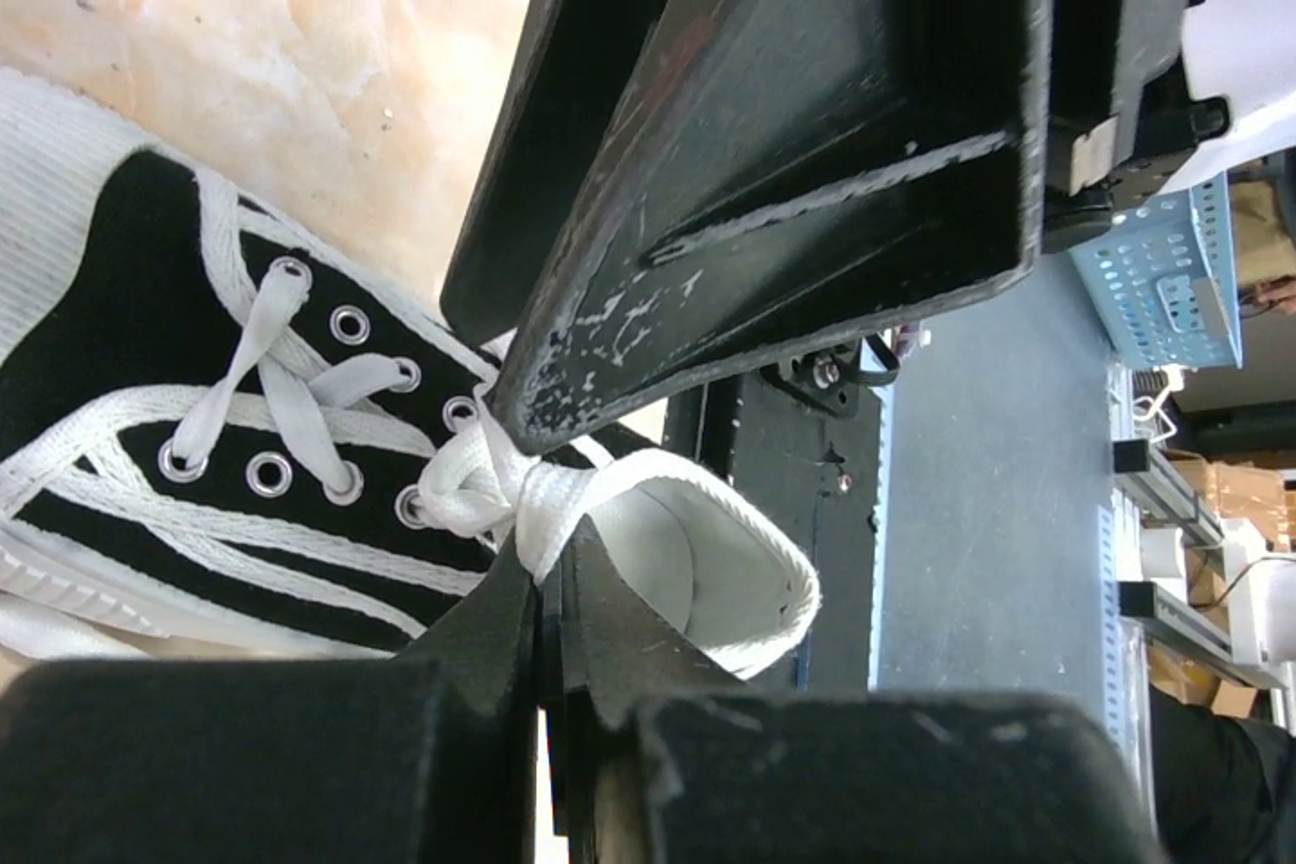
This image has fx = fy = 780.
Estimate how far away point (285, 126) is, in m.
0.219
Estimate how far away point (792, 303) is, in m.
0.122
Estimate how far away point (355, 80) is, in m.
0.235
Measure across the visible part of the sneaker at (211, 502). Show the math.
Physical size ≈ 8.8 cm
Edge pixels: (137, 631), (351, 264)
Size in the image = sqrt((351 - 137)^2 + (631 - 264)^2) = 425 px
